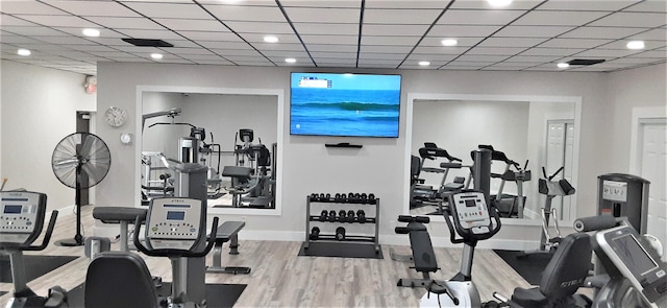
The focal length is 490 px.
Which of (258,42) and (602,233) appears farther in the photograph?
(258,42)

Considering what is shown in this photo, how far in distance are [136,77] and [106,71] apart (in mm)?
384

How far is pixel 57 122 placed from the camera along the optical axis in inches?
297

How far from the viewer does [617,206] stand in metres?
4.12

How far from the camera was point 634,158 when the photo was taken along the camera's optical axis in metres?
5.64

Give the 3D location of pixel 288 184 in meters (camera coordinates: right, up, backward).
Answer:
(-0.59, -0.39, -6.40)

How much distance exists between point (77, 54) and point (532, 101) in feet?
18.4

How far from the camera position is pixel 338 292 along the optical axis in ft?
14.5

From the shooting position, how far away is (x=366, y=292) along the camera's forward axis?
4.45 metres

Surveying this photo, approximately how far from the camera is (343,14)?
10.7ft

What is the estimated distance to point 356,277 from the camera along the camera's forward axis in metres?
4.91

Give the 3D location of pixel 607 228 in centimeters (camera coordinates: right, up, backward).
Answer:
(124, -34, -225)

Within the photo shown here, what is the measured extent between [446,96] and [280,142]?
7.18 feet

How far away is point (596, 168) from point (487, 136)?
5.79 ft

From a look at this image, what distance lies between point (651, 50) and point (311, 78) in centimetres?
362

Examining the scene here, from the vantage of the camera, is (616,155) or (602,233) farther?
(616,155)

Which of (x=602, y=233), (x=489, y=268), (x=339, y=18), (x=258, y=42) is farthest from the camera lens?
(x=489, y=268)

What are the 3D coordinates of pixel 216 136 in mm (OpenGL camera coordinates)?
(-2107, 318, -8883)

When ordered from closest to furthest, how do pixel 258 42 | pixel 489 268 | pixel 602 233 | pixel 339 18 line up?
pixel 602 233 < pixel 339 18 < pixel 258 42 < pixel 489 268

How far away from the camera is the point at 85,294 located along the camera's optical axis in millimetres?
2275

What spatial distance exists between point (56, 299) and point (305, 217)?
12.2ft

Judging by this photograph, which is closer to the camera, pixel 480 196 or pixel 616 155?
pixel 480 196

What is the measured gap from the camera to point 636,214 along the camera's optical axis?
4039mm
